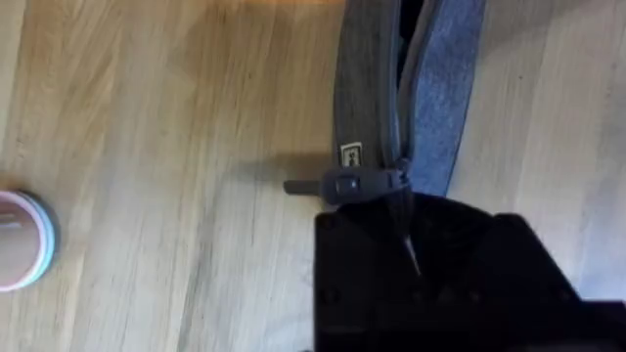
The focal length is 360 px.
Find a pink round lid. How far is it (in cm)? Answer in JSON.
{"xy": [20, 255], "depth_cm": 26.8}
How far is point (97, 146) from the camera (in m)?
0.293
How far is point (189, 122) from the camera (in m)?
0.285
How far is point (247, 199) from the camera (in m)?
0.279
